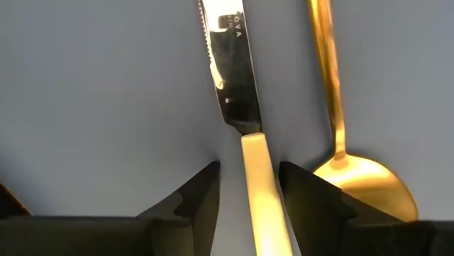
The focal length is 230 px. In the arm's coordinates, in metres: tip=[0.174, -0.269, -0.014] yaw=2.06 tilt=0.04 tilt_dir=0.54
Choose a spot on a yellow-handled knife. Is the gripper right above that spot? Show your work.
Yellow-handled knife: pixel (245, 135)
Where the gripper would land: (250, 170)
Offset right in the image ≈ -0.002 m
Offset up in the image ≈ 0.017 m
Image right, in the arm's axes = (cos(yaw), sin(yaw)) = (cos(2.06), sin(2.06)) = (-0.470, 0.883)
Image up, in the arm's axes = (-sin(yaw), cos(yaw)) = (-0.883, -0.470)
Move = offset right × image right + offset up × image up = -0.002 × (-0.470, 0.883) + 0.017 × (-0.883, -0.470) = (-0.014, -0.010) m
Goal = tip + move = (0.174, -0.269) + (-0.014, -0.010) = (0.160, -0.279) m
Distance to move = √((-0.014)² + (-0.010)²) = 0.017 m
Lined up (within 0.02 m)? 0.017 < 0.02, so yes
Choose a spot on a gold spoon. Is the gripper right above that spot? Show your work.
Gold spoon: pixel (340, 143)
Where the gripper would land: (250, 170)
Offset right in the image ≈ 0.042 m
Offset up in the image ≈ 0.014 m
Image right, in the arm's axes = (cos(yaw), sin(yaw)) = (cos(2.06), sin(2.06)) = (-0.470, 0.883)
Image up, in the arm's axes = (-sin(yaw), cos(yaw)) = (-0.883, -0.470)
Move = offset right × image right + offset up × image up = 0.042 × (-0.470, 0.883) + 0.014 × (-0.883, -0.470) = (-0.032, 0.031) m
Goal = tip + move = (0.174, -0.269) + (-0.032, 0.031) = (0.142, -0.238) m
Distance to move = √((-0.032)² + 0.031²) = 0.045 m
Lined up (within 0.02 m)? 0.045 ≥ 0.02, so no
